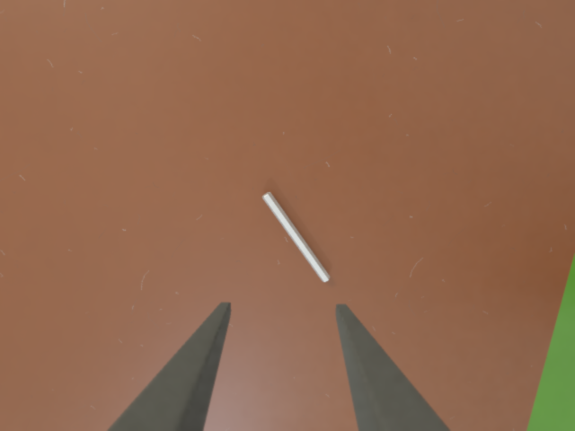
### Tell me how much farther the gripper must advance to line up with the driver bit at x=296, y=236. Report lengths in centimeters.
9.3 cm

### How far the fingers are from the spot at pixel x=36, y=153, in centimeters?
17.1 cm

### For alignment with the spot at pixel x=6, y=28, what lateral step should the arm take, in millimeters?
left: 138 mm

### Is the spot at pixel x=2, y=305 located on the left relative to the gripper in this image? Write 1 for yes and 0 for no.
1

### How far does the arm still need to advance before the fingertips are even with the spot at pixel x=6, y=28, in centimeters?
8.8 cm

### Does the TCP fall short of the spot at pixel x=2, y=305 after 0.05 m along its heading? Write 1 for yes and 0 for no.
1

